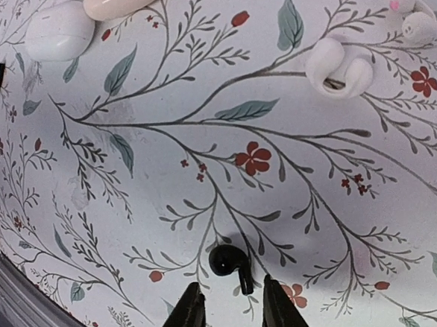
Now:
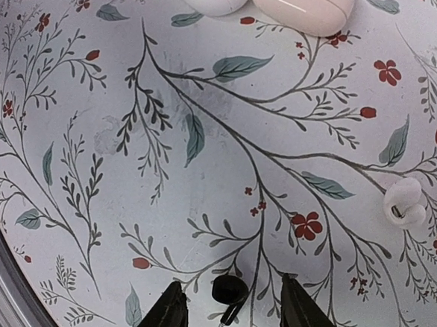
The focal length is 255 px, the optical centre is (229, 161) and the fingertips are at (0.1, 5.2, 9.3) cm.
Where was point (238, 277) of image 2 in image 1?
[229, 244]
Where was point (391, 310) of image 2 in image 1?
[417, 189]
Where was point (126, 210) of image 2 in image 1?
[120, 240]
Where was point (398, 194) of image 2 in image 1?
[316, 66]
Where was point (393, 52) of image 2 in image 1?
out of view
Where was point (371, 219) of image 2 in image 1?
[316, 110]
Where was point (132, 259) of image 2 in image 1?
[148, 277]
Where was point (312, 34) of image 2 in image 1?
[152, 0]
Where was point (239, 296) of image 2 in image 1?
[230, 262]
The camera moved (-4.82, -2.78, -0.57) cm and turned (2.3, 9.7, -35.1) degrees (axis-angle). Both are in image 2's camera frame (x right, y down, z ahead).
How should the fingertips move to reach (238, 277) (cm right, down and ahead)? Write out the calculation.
In image 1: (229, 244)
Lens distortion: large, but it mostly cancels out here
Without the rotation = (229, 244) rotated by (-2.3, -9.7, 35.1) degrees = (134, 229)
Shift in x = 134 - 238 = -104 px
Pixels from centre = 134 - 229 = -95 px
Depth = (focal length * move right - pixels from centre * move ahead) / shift = (255 * (-4.82) - (-95) * (-0.57)) / (-104) = (-1229.1 - 54.15) / (-104) = -1283.25 / (-104) = 12.3 cm
Right of the camera ~ 0.5 cm
Down from the camera ~ 6.0 cm
Offset = (right, down, depth) - fingertips = (0.5, 6.0, 12.3) - (0.1, 5.2, 9.3) = (0.4, 0.8, 3.0) cm
Between the fingers? no
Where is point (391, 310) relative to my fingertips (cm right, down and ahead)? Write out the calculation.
In image 1: (417, 189)
Lens distortion: too large to triangulate
Estimated depth ~ 10.9 cm
Right of the camera ~ 9.4 cm
Down from the camera ~ 8.6 cm
Offset = (right, down, depth) - fingertips = (9.4, 8.6, 10.9) - (0.1, 5.2, 9.3) = (9.3, 3.4, 1.6) cm
Between the fingers? no
